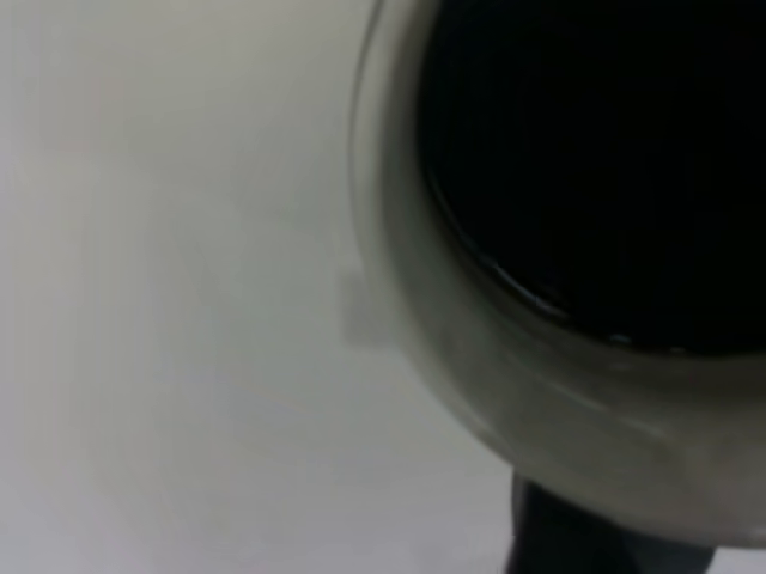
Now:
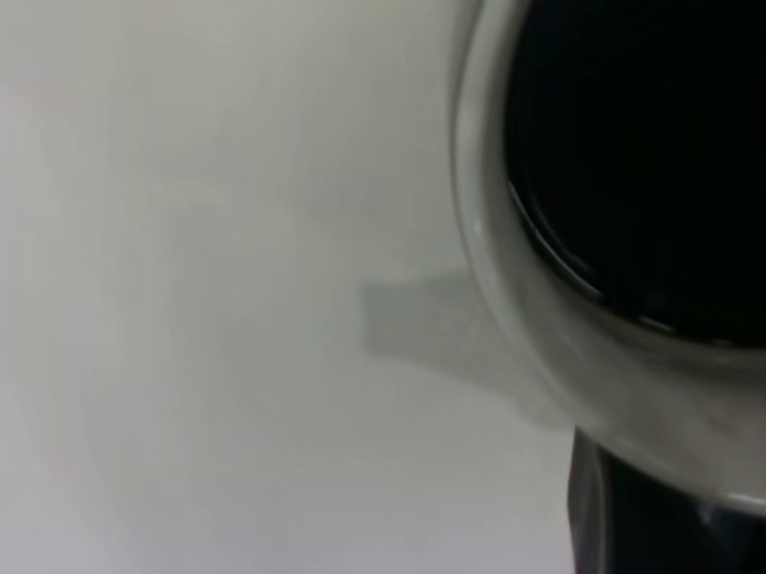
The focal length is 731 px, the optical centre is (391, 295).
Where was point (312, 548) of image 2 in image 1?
[263, 116]
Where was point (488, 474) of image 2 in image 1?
out of view
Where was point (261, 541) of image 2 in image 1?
[192, 114]
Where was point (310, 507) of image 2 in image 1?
[256, 41]
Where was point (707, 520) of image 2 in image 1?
on the gripper
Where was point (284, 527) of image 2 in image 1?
[221, 84]
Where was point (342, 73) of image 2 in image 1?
out of view
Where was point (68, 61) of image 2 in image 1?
out of view
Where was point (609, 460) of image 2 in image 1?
on the gripper
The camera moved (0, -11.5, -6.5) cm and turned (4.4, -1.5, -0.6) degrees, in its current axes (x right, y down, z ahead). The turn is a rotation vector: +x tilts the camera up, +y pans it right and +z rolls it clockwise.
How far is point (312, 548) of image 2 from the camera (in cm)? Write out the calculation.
In image 1: (263, 116)
Lens distortion: small
With the camera's turn undone = (263, 116) rotated by (-4.4, 1.5, 0.6) degrees = (286, 174)
Parallax in y = 174 − 548 = -374 px
Pixels from centre = 174 − 295 = -121 px
Depth = (focal length × move down − pixels from centre × move ahead) / parallax = (731 × (-11.5) − (-121) × (-6.5)) / (-374) = (-8406.5 − 786.5) / (-374) = -9193 / (-374) = 24.6 cm
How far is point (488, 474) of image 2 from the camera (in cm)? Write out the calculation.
In image 1: out of view, so can't triangulate
Depth ≈ 21.9 cm
